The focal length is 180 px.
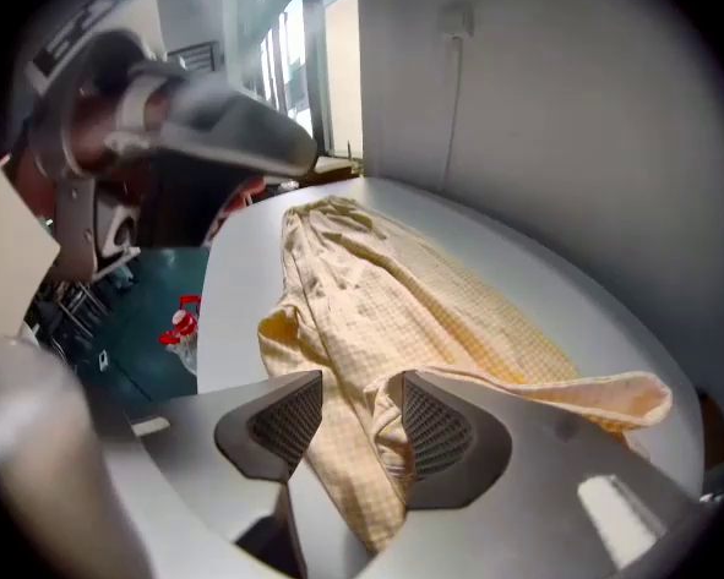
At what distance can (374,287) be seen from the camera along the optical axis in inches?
8.74

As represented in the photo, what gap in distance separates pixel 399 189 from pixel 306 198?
29.2 cm

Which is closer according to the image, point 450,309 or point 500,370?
point 500,370

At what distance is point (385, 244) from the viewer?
11.22 inches

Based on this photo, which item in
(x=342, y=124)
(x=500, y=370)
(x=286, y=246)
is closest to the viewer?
(x=500, y=370)

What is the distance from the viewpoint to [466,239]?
309mm

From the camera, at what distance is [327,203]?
1.258 ft

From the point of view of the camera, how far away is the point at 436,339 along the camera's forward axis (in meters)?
0.17

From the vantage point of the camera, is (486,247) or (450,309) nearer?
(450,309)

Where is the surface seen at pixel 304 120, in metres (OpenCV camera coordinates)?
(-0.563, -1.623, 1.347)

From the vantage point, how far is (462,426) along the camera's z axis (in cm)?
5.7

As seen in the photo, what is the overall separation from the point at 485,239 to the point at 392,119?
1.802 feet

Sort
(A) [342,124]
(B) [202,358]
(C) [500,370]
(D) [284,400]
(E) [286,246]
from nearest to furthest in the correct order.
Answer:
(D) [284,400]
(C) [500,370]
(B) [202,358]
(E) [286,246]
(A) [342,124]

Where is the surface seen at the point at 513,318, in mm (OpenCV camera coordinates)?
(181, 37, 182)

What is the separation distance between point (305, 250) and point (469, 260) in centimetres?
25.5

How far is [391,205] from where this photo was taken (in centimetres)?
43.3

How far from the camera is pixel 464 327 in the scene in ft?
0.57

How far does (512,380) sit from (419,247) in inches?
8.38

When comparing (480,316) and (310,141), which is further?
(480,316)

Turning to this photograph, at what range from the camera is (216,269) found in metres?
0.29

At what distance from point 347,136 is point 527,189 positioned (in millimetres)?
1307

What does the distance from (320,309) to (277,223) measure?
0.32m

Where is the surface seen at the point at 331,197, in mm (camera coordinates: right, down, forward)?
(-73, -218, 406)
